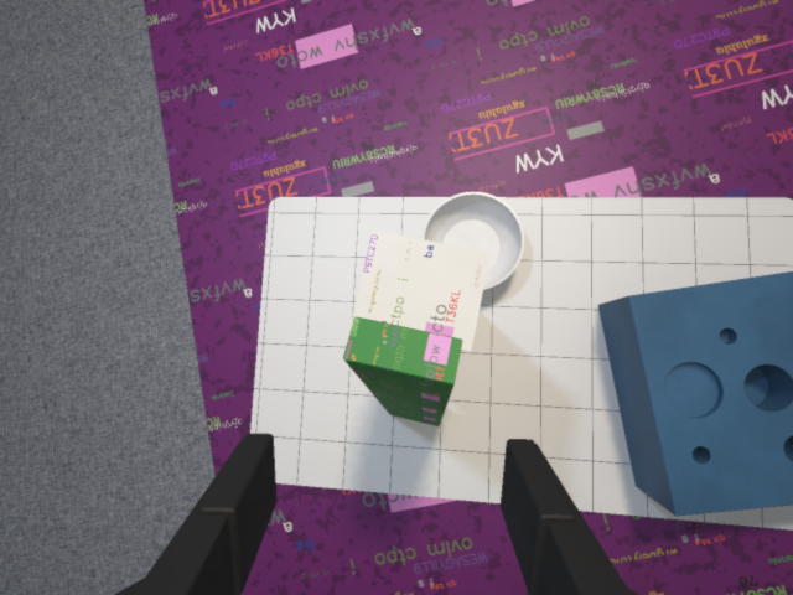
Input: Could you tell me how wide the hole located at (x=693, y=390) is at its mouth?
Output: 3.9 cm
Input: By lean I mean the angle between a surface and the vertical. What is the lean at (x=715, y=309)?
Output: 90°
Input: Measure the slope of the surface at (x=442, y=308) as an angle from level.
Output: 0°
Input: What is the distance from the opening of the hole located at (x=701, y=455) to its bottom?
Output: 1.5 cm
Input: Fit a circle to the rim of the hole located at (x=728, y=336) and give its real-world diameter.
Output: 1.2 cm
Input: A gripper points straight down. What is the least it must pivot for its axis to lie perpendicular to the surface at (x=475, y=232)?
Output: 0°
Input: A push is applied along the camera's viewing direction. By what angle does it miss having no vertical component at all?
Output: 80°
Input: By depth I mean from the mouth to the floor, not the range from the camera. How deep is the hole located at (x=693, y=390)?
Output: 0.6 cm
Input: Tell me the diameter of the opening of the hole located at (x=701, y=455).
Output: 1.2 cm
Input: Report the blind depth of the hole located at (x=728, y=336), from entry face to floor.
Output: 0.9 cm
